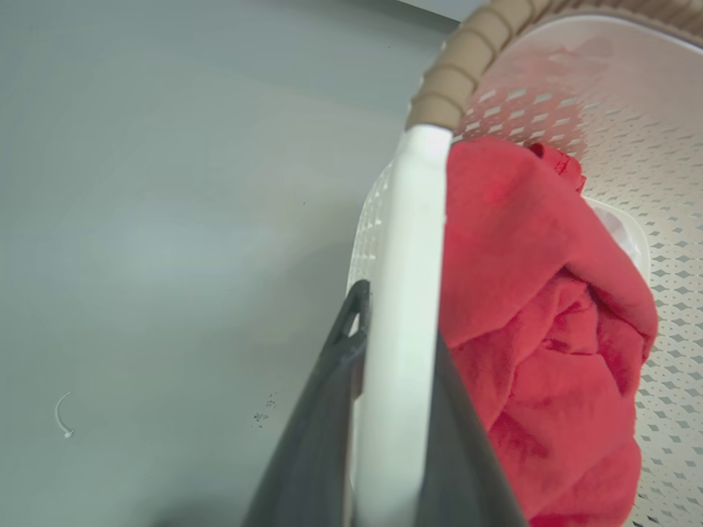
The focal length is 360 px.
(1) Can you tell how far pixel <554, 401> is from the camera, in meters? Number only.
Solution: 0.112
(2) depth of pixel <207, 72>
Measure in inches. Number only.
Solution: 14.8
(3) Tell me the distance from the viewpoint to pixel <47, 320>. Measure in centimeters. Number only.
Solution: 33.8
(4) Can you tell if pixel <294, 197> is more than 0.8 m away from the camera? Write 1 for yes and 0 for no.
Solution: 0
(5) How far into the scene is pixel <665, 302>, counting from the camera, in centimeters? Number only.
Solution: 24.5
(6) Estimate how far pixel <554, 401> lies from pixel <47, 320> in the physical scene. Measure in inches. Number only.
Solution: 16.3
